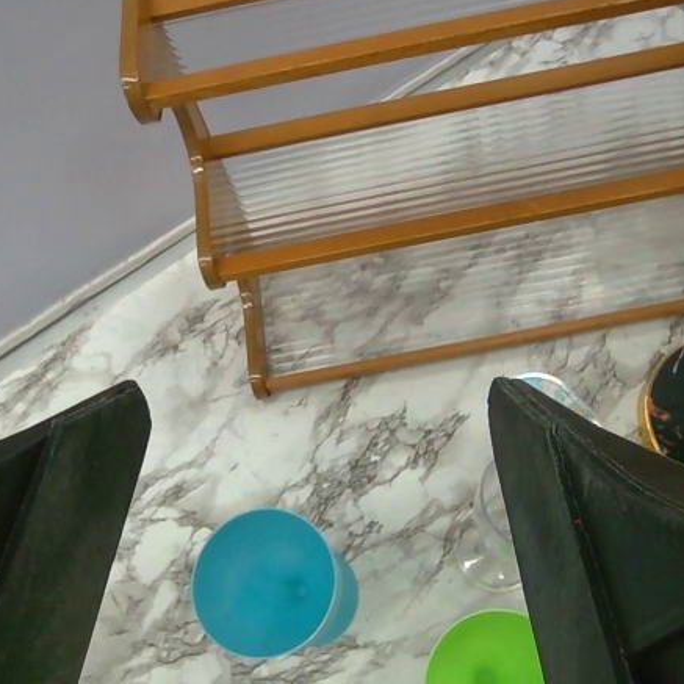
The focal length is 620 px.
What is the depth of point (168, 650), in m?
0.490
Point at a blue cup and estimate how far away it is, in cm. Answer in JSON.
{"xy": [273, 594], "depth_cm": 40.3}
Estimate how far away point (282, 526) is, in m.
0.377
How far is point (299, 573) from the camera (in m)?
0.413
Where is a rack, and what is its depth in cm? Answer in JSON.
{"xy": [284, 234], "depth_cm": 49.5}
